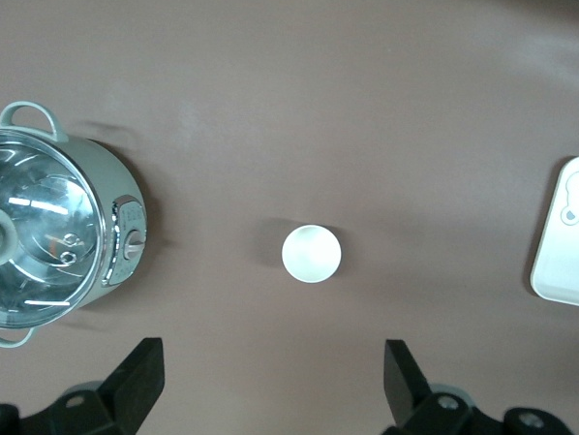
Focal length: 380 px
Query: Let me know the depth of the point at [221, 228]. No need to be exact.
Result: That's 0.58 metres.
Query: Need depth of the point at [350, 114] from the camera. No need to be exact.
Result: It's roughly 0.55 metres from the lens.
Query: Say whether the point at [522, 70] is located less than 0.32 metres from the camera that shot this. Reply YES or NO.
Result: NO
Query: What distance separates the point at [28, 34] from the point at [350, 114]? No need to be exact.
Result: Roughly 0.49 metres.
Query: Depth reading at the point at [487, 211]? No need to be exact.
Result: Around 0.56 metres.
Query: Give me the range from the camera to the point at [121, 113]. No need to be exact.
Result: It's roughly 0.56 metres from the lens.
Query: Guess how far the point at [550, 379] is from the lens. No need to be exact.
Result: Maybe 0.58 metres.
